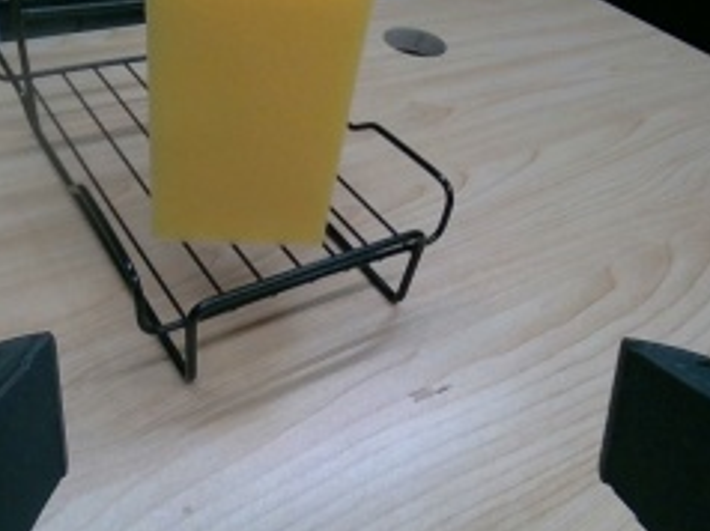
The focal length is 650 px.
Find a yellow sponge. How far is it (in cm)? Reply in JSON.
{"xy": [252, 31], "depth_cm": 19.8}
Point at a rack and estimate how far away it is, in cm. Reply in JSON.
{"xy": [192, 281], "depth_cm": 29.6}
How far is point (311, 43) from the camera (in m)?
0.202
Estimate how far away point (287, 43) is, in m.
0.201
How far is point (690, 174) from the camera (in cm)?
41.6
